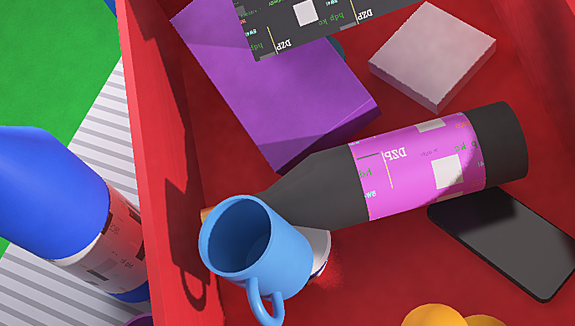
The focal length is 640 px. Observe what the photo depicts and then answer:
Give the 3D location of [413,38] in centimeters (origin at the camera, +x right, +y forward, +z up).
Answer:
(14.2, 72.0, 14.1)

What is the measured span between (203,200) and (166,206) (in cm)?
13.6

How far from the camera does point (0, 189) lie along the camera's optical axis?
46.4 centimetres

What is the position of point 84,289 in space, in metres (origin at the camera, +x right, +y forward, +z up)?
(-0.223, 0.707, -0.140)

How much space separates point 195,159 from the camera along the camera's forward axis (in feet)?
2.412

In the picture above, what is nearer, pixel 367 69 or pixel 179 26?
pixel 179 26

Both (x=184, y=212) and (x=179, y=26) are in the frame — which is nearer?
(x=184, y=212)

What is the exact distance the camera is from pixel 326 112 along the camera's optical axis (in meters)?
0.628

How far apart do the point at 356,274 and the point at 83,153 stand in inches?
14.71

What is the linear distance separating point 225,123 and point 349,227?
202 millimetres

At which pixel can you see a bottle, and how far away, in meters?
[401, 170], 0.565 meters

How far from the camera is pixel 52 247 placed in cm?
52.5

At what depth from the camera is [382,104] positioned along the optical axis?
0.719 metres

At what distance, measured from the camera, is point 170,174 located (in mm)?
617

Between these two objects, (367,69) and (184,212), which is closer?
(184,212)

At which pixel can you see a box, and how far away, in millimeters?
(328,2), 549 millimeters

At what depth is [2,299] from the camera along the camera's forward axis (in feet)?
2.379

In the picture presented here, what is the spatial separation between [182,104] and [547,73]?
401 millimetres

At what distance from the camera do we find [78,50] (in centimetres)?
213.0
